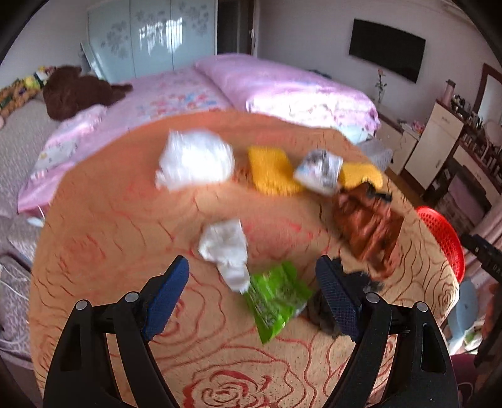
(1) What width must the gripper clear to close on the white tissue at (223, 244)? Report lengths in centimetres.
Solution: 3.8 centimetres.
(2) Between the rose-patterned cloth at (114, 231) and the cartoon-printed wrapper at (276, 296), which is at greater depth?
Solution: The rose-patterned cloth.
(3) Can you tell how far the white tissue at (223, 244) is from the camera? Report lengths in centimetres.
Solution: 16.3 centimetres.
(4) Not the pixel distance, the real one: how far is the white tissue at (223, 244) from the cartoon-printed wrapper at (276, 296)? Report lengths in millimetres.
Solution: 62 millimetres.
